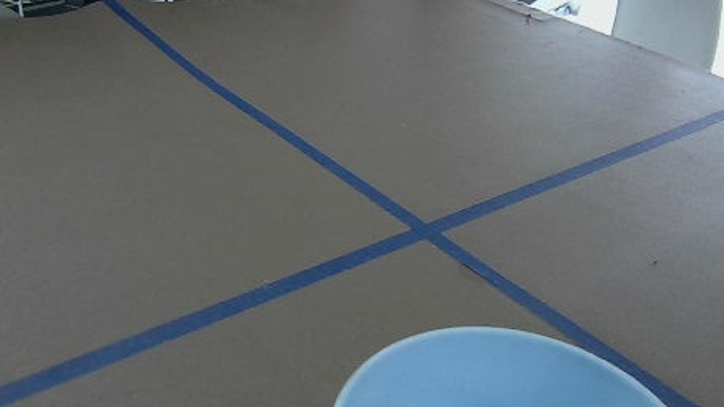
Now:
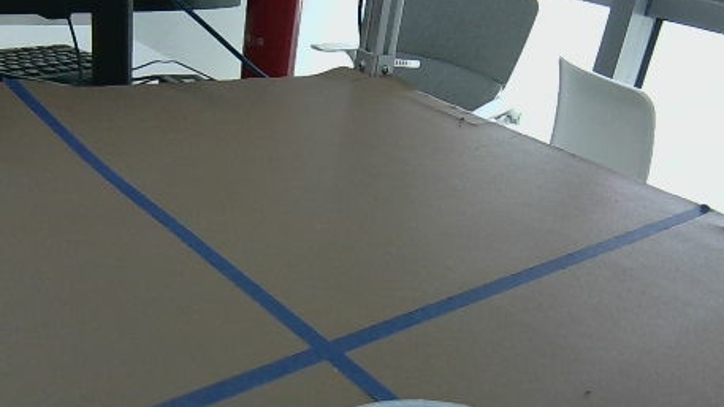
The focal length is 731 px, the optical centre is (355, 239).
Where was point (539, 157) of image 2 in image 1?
[606, 51]
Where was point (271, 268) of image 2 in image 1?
[368, 163]
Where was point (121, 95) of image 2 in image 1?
[207, 9]
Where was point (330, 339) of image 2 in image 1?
[427, 222]
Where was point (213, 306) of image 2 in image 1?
[324, 196]
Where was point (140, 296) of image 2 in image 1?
[261, 190]
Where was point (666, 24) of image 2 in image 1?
out of view
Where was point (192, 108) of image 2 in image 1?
[273, 17]
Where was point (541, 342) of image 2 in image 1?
[612, 221]
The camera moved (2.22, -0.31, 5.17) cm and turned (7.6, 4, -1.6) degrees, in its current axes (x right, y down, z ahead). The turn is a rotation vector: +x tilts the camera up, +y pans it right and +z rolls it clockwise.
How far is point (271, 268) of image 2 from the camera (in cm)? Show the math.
In image 1: (368, 163)
Lens distortion: small
Corrected for the turn = (368, 163) rotated by (-7.6, -4, 1.6) degrees = (318, 260)
Shift in x = 318 - 271 = 47 px
Pixels from centre = 318 - 355 = -37 px
Depth = (focal length * move right - pixels from centre * move ahead) / shift = (731 * 2.22 - (-37) * 5.17) / 47 = (1622.82 - (-191.29)) / 47 = 1814.11 / 47 = 38.6 cm
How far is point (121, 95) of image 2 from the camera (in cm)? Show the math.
In image 1: (207, 9)
Lens distortion: small
Corrected for the turn = (207, 9) rotated by (-7.6, -4, 1.6) degrees = (164, 104)
Shift in x = 164 - 121 = 43 px
Pixels from centre = 164 - 355 = -191 px
Depth = (focal length * move right - pixels from centre * move ahead) / shift = (731 * 2.22 - (-191) * 5.17) / 43 = (1622.82 - (-987.47)) / 43 = 2610.29 / 43 = 60.7 cm
